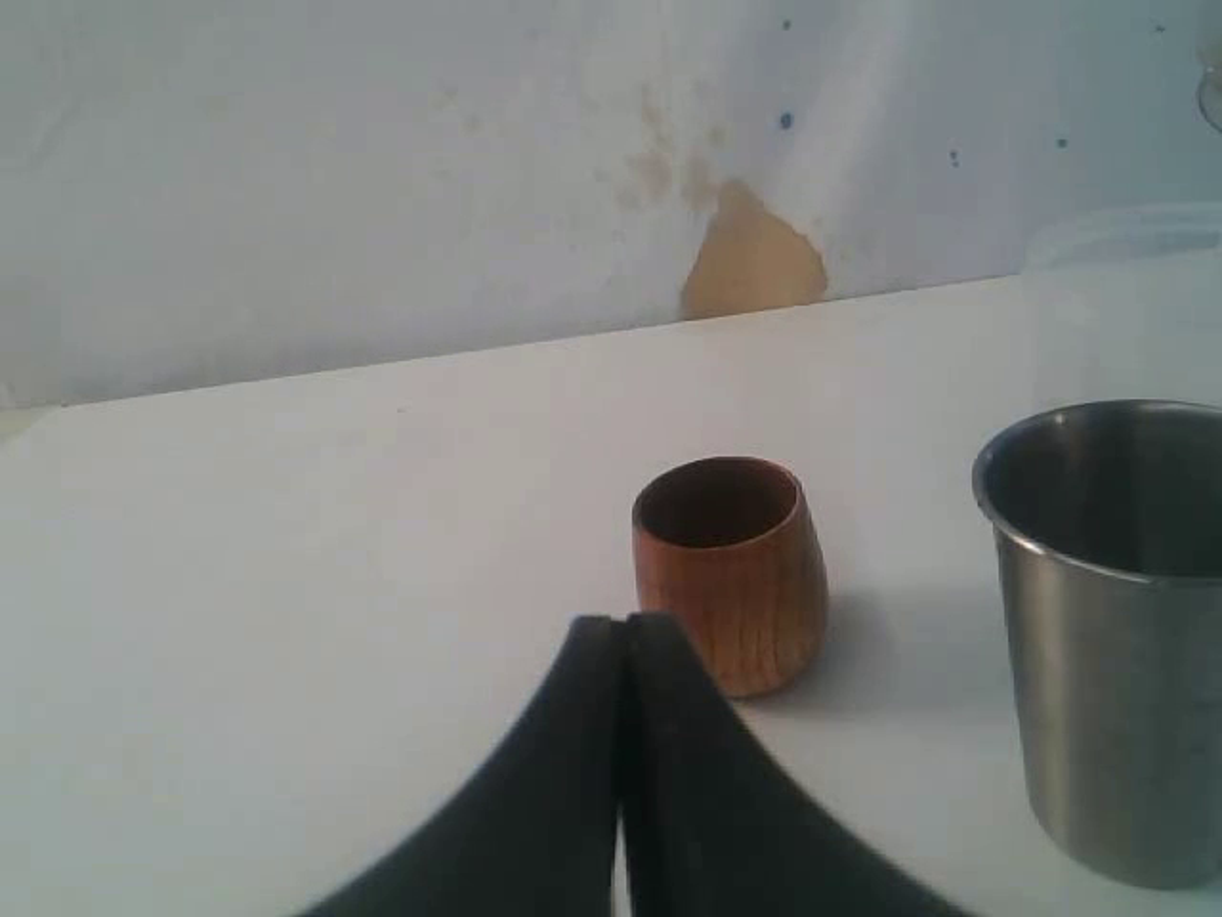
Where would the tumbler @ 1117,633 land, bottom or top, once the image is given a quarter-turn counterclockwise?
Top

With the camera turning rightward, would whatever is at the centre of the current view leave the shot later or earlier than the tumbler @ 1117,633?
Earlier

